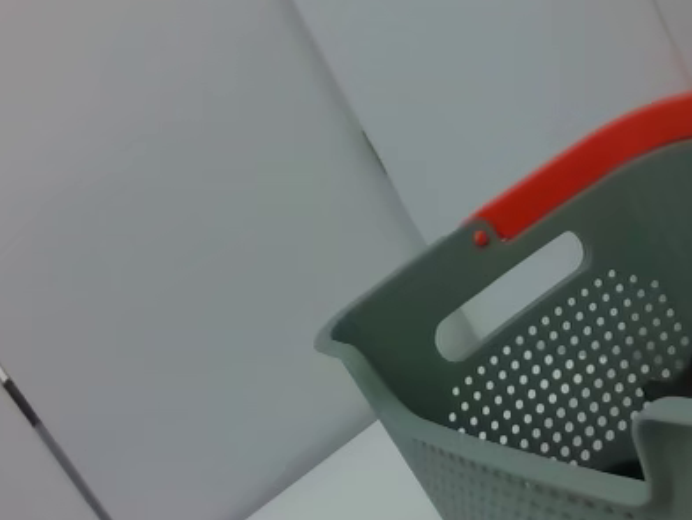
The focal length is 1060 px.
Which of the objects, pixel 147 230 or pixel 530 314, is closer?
pixel 530 314

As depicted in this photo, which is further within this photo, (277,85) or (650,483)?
(277,85)

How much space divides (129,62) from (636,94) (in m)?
0.434

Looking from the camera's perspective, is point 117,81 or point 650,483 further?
point 117,81

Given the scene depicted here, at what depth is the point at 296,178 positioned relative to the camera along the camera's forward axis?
954 mm

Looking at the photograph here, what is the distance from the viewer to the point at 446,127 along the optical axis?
85.4cm

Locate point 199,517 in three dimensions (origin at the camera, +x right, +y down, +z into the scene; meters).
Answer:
(-0.128, 0.225, 0.932)

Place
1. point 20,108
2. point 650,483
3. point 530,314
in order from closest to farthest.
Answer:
1. point 650,483
2. point 530,314
3. point 20,108

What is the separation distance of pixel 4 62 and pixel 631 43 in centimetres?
49.2

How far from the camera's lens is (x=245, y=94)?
934 millimetres

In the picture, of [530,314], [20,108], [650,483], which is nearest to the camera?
[650,483]

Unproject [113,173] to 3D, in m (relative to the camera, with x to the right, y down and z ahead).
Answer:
(-0.192, -0.071, 0.896)

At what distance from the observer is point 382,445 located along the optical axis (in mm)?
909

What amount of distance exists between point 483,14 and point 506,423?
0.972ft

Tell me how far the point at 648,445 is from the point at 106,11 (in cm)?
69.9

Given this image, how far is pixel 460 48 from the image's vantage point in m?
0.784

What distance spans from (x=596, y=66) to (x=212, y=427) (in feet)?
1.517

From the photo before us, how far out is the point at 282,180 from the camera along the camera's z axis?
0.949 meters

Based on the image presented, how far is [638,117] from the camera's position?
2.009 feet

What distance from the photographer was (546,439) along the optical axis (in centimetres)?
61.5

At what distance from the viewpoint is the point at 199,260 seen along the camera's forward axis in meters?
0.924

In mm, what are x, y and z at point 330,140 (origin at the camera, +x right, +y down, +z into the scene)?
(-14, -108, 964)

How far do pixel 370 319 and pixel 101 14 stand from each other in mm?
446
